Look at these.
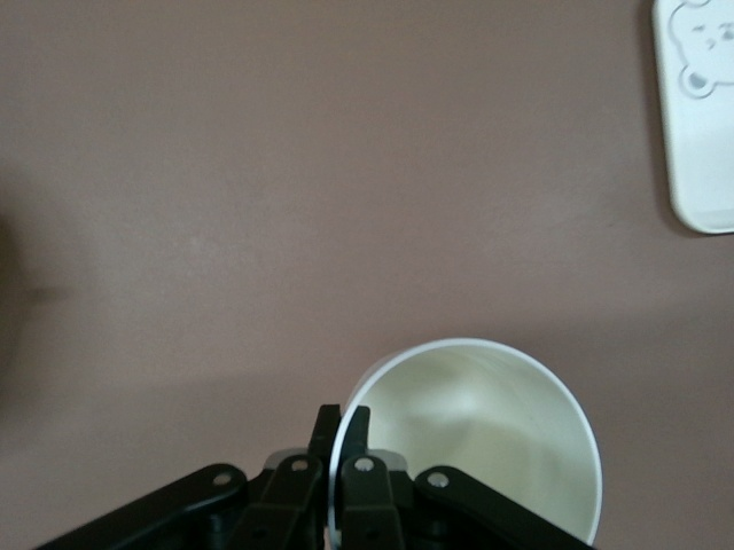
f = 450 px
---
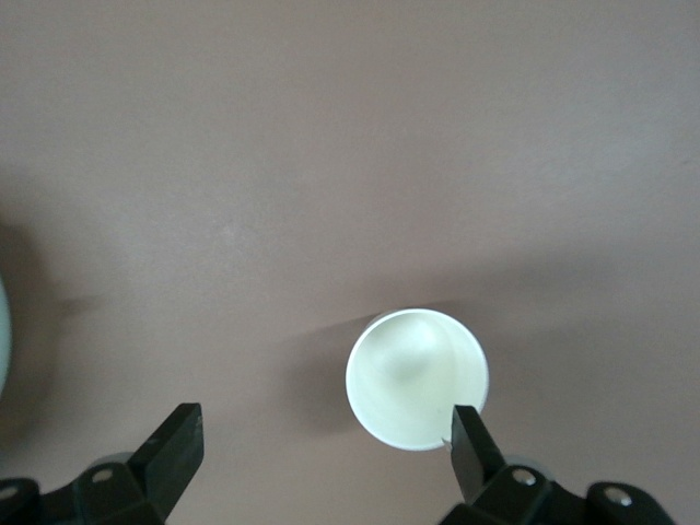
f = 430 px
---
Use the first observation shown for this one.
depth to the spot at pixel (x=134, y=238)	351 mm.
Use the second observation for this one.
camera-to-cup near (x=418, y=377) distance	306 mm.
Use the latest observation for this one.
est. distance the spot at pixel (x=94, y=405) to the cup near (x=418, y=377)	236 mm.
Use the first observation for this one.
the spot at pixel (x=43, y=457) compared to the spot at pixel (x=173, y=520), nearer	The spot at pixel (x=173, y=520).
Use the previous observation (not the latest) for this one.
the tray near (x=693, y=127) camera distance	374 mm.
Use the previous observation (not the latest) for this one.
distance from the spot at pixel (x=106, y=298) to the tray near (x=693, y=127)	504 mm.
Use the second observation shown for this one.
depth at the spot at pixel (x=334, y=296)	308 mm.
